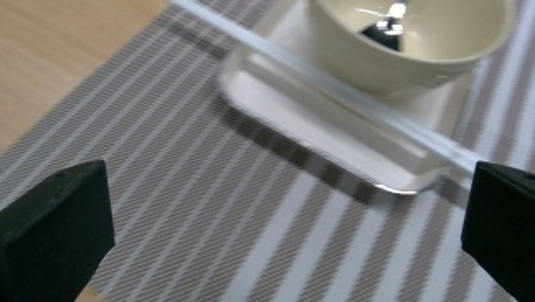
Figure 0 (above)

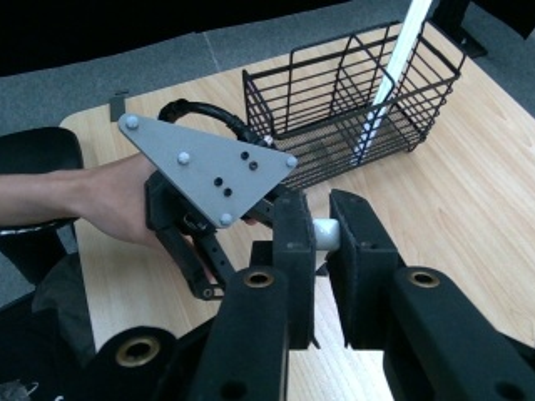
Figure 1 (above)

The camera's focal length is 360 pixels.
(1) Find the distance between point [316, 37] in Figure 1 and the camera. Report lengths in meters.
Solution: 1.568 meters.
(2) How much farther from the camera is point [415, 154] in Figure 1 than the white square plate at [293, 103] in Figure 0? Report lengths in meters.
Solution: 0.210 meters.
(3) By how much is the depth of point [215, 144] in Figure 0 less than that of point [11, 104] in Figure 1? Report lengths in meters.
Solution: 1.200 meters.
